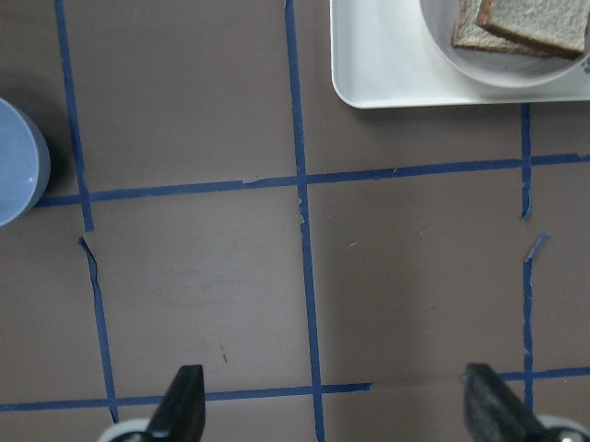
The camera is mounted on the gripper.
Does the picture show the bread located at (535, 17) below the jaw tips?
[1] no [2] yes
1
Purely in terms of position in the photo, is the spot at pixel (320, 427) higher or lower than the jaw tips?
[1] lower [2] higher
1
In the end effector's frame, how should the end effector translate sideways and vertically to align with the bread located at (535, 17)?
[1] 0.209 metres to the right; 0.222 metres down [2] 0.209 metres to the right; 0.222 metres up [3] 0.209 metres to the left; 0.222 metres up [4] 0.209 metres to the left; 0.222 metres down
2
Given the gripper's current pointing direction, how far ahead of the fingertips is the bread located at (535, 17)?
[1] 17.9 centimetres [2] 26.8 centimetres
2
